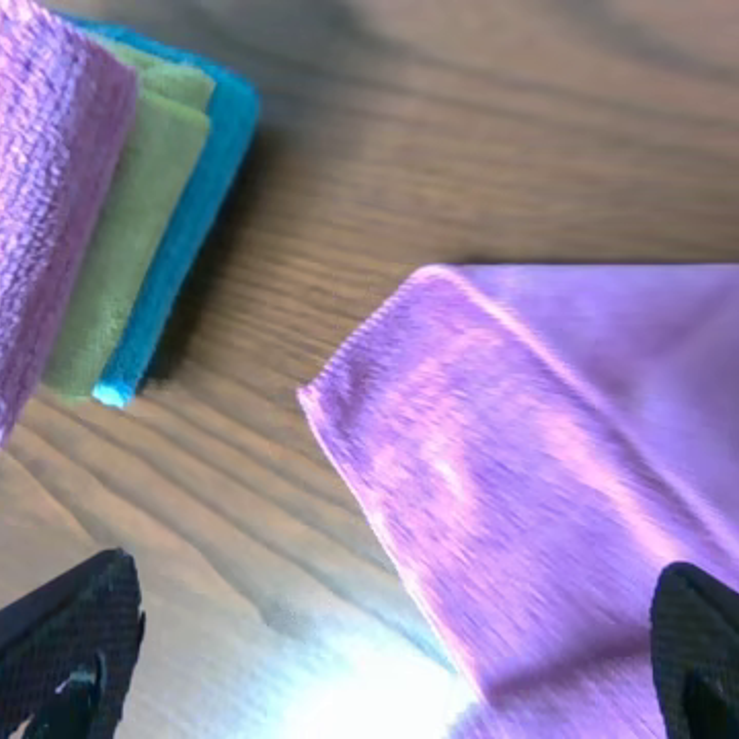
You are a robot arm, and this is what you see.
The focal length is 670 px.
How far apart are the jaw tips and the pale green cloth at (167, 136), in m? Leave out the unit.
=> 0.179
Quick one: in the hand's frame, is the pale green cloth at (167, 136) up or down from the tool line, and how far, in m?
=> up 0.050
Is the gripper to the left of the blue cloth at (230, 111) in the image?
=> No
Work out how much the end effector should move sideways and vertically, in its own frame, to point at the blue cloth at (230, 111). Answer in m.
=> left 0.062, up 0.055
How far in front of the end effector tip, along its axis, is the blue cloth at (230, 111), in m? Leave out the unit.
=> 0.195
